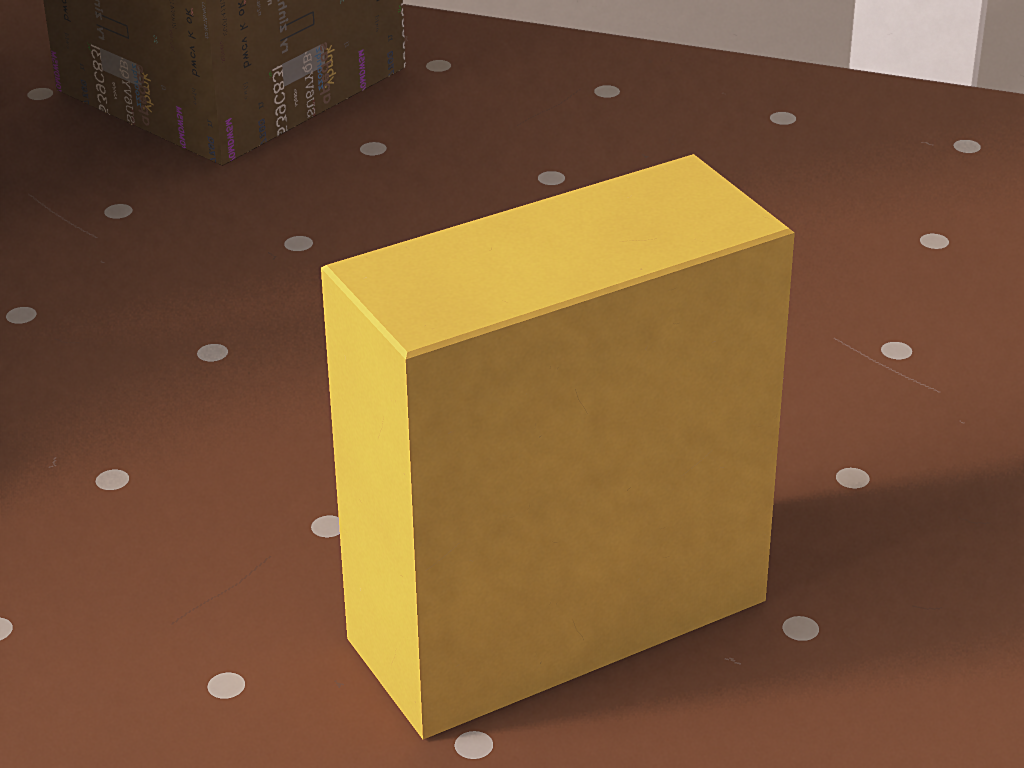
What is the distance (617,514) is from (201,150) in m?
0.238

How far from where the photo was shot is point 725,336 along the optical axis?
411 mm

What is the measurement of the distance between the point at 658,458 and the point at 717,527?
2.8 cm

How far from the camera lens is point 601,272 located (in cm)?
39.4

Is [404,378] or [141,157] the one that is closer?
[404,378]

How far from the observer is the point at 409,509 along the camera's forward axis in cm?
39.4

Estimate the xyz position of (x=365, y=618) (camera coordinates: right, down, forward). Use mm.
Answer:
(-29, 47, 436)

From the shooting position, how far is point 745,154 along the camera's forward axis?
0.614 m

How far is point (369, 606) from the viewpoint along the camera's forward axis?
1.416 ft

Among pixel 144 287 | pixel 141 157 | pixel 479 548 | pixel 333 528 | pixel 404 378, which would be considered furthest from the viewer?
pixel 141 157

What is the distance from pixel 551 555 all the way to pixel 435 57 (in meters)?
0.281

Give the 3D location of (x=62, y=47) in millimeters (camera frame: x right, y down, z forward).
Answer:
(-131, -98, 635)

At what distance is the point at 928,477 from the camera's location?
494 millimetres

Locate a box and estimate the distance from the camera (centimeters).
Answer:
[556,434], 40.2 centimeters

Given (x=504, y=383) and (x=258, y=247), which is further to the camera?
(x=258, y=247)

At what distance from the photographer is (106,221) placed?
58.8cm

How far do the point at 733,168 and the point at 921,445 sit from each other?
0.132 meters

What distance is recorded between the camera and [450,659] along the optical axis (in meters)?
0.419
